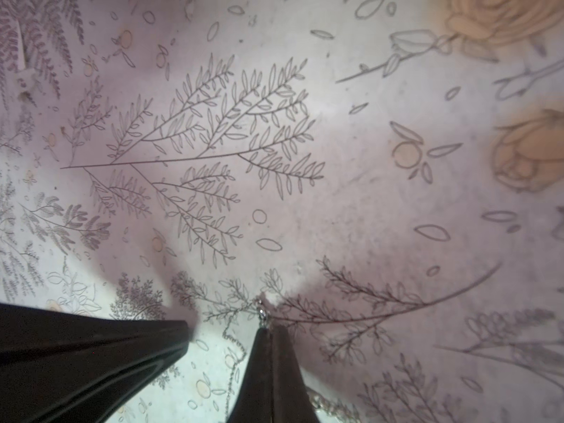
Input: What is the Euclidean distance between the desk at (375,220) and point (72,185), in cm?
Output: roughly 18.7 cm
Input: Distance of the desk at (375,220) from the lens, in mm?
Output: roughly 75 mm
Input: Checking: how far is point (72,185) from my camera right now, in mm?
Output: roughly 151 mm
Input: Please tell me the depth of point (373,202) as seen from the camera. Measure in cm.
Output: roughly 7.4 cm
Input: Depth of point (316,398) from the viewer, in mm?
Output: roughly 87 mm
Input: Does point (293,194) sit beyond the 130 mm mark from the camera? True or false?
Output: false
